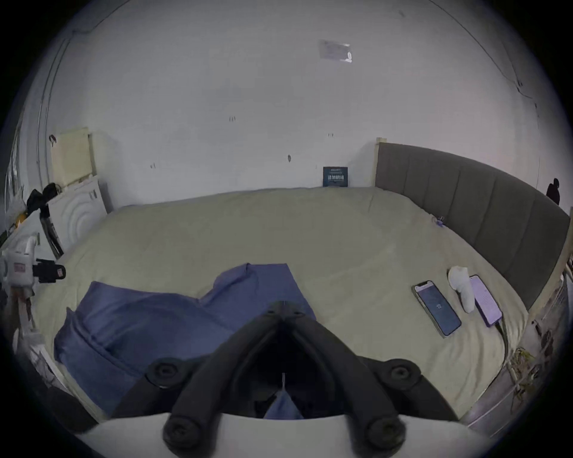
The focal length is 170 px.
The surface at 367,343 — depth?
218 mm
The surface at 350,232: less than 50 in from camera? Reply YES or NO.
YES
